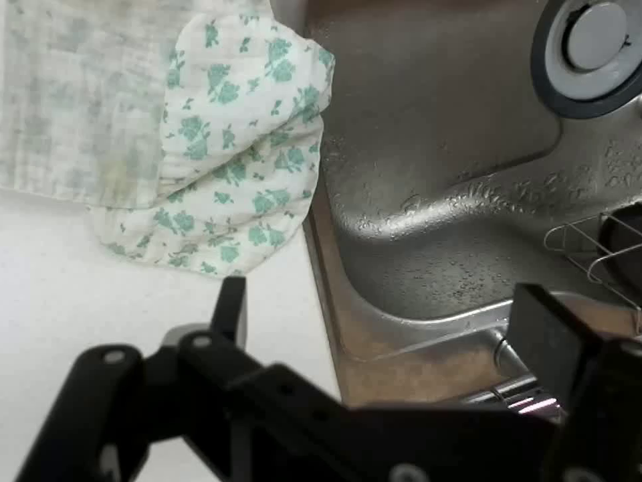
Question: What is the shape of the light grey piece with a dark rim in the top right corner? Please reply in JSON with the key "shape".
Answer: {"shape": "round"}

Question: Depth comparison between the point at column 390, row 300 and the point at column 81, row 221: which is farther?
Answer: the point at column 390, row 300

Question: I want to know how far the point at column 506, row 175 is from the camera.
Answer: 63.6 cm

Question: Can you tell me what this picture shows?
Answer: A black gripper reaches over a white counter with a green-and-white floral cloth, next to a wet metal sink with a wire rack partly in view.

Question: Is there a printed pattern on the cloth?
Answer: Yes, there is.

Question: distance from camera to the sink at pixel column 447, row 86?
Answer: 56.5 cm

